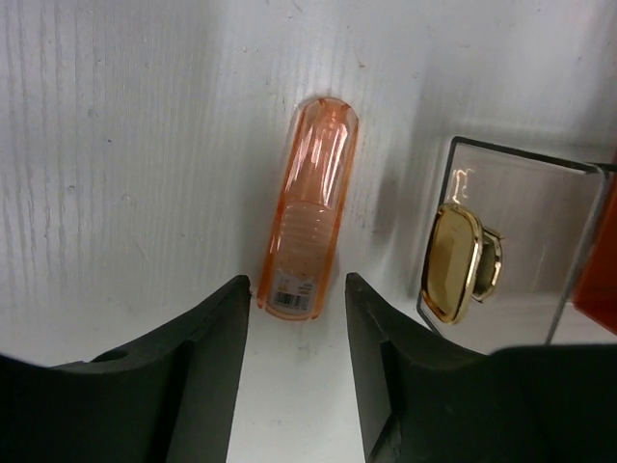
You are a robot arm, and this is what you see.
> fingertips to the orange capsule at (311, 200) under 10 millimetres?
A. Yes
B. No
B. No
